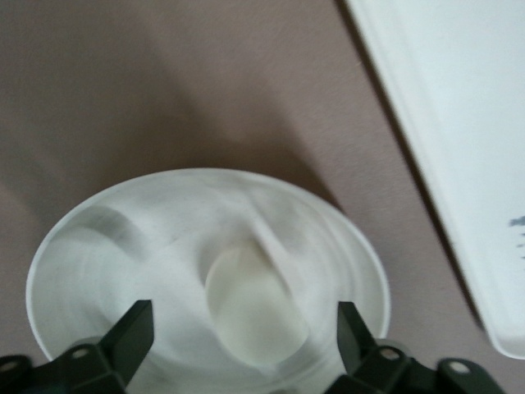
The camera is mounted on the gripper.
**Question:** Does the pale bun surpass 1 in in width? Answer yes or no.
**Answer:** yes

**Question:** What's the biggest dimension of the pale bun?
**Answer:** 2.6 in

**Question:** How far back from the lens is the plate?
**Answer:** 6.7 in

